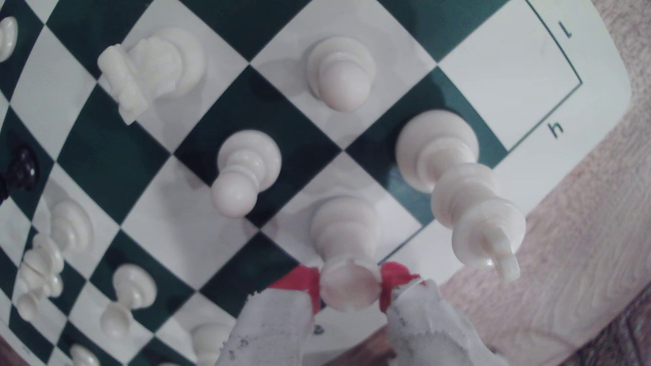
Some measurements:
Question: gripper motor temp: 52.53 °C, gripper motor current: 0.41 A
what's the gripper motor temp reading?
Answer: The gripper motor temperature is 52.53 °C.

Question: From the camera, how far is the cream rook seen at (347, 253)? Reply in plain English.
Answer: It's 11.2 centimetres away.

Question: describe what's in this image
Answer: A gripper with red-marked fingertips is around a white rook on a green and white chessboard, with other white pieces nearby.

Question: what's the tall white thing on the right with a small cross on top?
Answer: white chess king

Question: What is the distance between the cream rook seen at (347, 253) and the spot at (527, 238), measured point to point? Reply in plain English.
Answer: roughly 7.1 centimetres

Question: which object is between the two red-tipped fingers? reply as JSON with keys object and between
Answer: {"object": "white rook", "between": "gripper fingers"}

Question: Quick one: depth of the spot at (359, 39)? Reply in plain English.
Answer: 10.8 centimetres, roughly.

